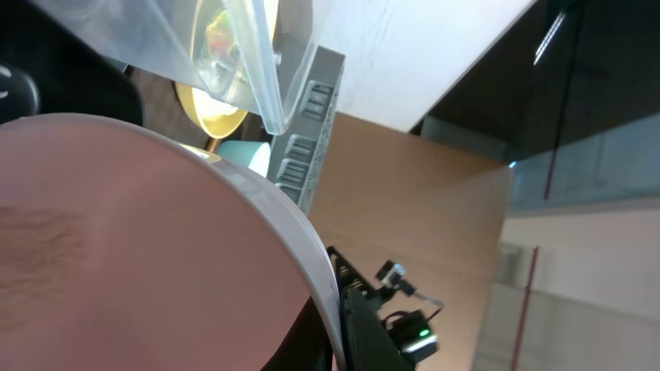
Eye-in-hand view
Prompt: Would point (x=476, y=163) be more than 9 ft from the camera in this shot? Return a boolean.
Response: False

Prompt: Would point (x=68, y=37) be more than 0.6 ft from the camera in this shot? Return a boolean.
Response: False

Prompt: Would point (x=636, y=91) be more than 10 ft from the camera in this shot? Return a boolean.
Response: False

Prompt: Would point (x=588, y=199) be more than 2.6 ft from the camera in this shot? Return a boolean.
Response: True

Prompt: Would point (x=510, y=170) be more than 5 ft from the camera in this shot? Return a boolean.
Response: False

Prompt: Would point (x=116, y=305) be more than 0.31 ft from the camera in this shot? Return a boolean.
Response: True

